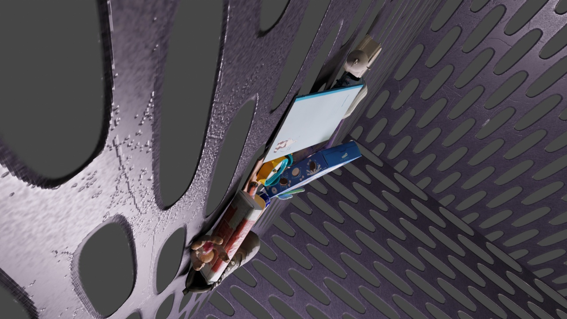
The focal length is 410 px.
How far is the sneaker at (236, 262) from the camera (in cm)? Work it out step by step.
Edges: (182, 290), (260, 243)
Actual span across the line of sight ≈ 23.7 cm
Apparent span = √((260 − 182)² + (290 − 243)²) = 91 px
Depth = focal length × actual span / apparent span = 410 × 23.7 / 91 = 106.8 cm
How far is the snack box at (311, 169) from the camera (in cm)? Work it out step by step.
Edges: (263, 192), (357, 145)
Actual span across the line of sight ≈ 31.0 cm
Apparent span = √((357 − 263)² + (192 − 145)²) = 105 px
Depth = focal length × actual span / apparent span = 410 × 31.0 / 105 = 121.0 cm
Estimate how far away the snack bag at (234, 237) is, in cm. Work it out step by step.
Edges: (252, 198), (202, 275)
Actual span across the line of sight ≈ 21.7 cm
Apparent span = √((252 − 202)² + (275 − 198)²) = 92 px
Depth = focal length × actual span / apparent span = 410 × 21.7 / 92 = 96.7 cm
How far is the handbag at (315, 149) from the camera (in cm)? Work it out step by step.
Edges: (293, 159), (335, 137)
Actual span across the line of sight ≈ 13.9 cm
Apparent span = √((335 − 293)² + (159 − 137)²) = 47 px
Depth = focal length × actual span / apparent span = 410 × 13.9 / 47 = 121.3 cm
